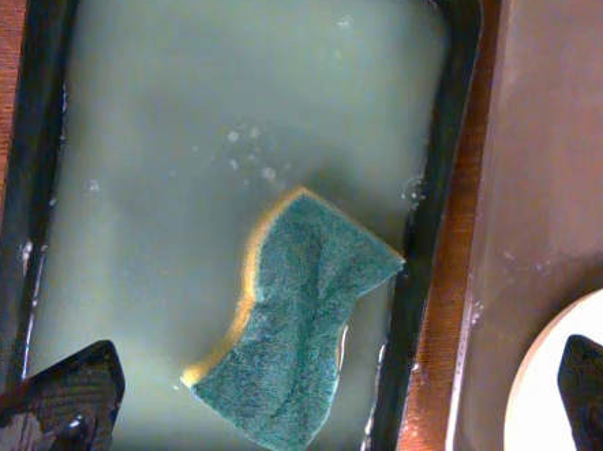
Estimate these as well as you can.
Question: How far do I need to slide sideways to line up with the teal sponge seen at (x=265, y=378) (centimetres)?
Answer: 4 to the left

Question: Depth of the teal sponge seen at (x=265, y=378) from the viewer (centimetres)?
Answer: 21

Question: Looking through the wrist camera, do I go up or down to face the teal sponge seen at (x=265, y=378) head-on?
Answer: down

